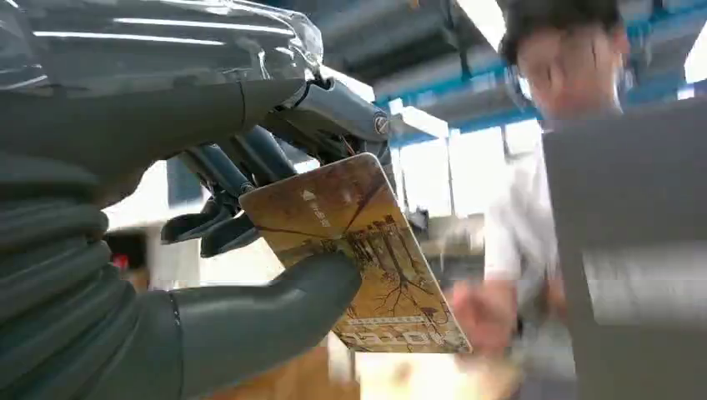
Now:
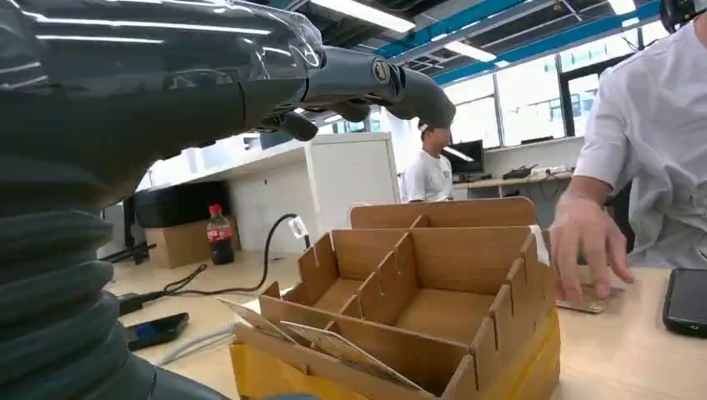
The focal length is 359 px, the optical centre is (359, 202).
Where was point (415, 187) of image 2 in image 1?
hidden
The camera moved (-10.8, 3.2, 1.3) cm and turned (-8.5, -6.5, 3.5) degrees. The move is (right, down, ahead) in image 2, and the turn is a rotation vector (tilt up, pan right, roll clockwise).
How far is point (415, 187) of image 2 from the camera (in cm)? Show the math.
Same point in image 1: hidden, so can't triangulate
Depth ≈ 226.9 cm
